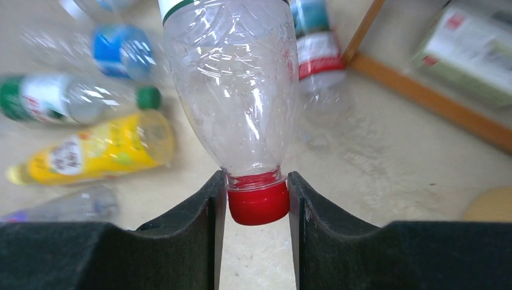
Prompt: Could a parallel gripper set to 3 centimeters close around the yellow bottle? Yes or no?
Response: no

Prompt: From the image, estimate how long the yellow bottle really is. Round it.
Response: about 22 centimeters

